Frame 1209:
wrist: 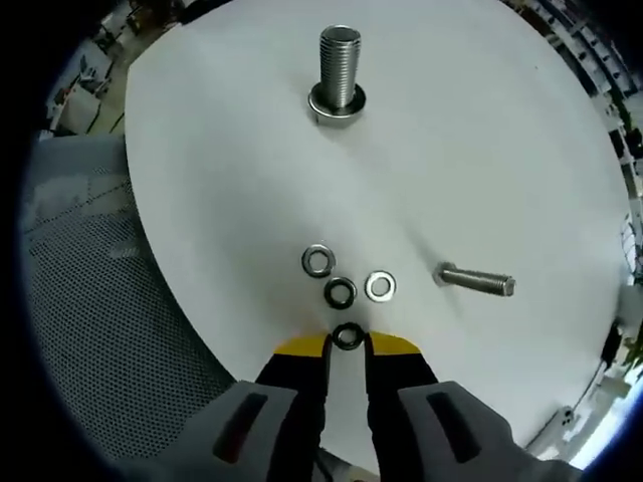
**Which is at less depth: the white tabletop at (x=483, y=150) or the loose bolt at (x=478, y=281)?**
the loose bolt

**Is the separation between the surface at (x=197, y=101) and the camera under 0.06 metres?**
no

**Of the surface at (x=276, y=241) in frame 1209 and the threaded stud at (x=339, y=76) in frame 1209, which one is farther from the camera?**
the surface at (x=276, y=241) in frame 1209

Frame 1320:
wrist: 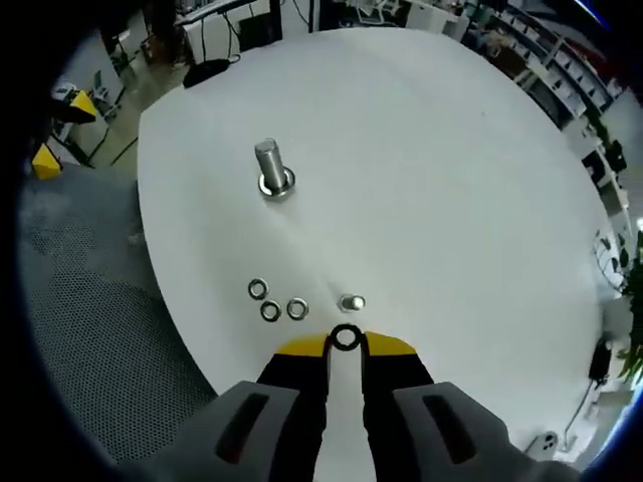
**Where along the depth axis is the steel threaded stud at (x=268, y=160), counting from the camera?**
roughly 0.155 metres

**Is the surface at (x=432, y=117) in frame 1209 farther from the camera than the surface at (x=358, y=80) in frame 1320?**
no

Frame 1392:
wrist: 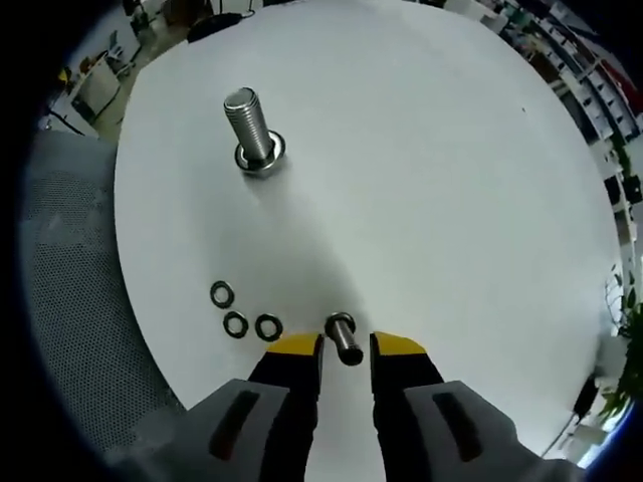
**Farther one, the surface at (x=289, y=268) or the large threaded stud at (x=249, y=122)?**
the surface at (x=289, y=268)

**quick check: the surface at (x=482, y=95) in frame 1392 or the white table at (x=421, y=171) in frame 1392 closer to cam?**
the white table at (x=421, y=171) in frame 1392

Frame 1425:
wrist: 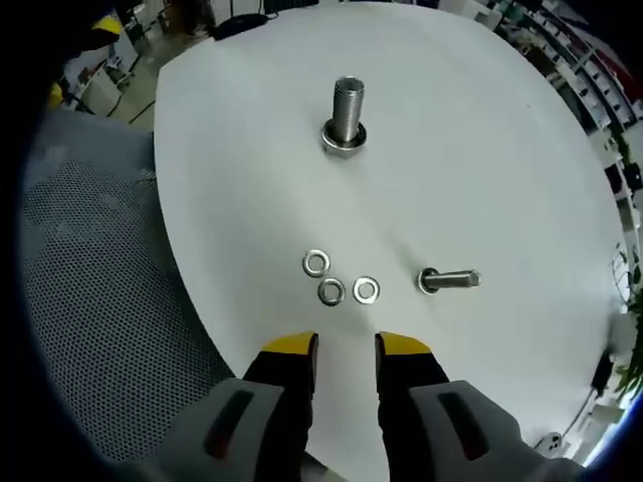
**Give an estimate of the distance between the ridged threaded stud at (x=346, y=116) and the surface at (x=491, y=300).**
roughly 0.194 metres

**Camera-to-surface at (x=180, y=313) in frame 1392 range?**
roughly 0.121 metres

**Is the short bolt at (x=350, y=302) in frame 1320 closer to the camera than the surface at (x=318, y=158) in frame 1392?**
no

